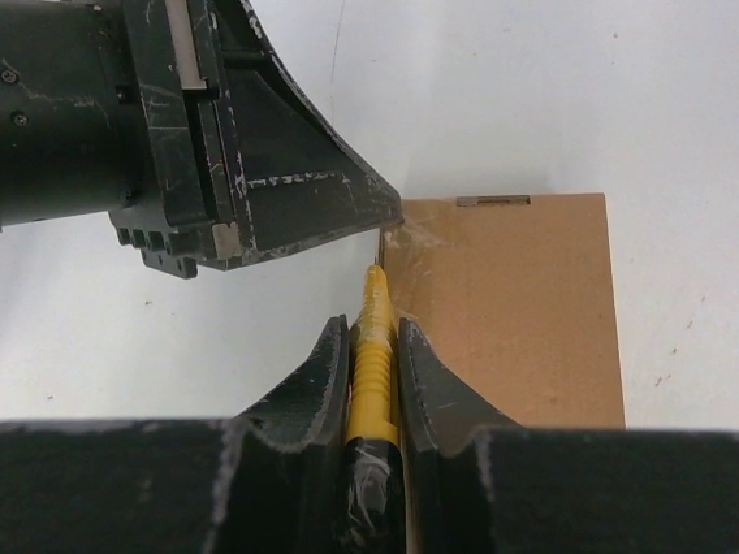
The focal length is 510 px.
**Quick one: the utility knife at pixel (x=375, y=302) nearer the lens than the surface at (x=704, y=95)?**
yes

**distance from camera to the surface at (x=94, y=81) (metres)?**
Close to 0.128 m.

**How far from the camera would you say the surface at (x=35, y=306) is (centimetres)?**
Around 28.4 cm.

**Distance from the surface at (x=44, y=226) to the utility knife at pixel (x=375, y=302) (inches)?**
They're about 9.7 in apart.

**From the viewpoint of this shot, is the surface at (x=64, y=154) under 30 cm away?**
yes

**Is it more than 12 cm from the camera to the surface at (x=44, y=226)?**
yes

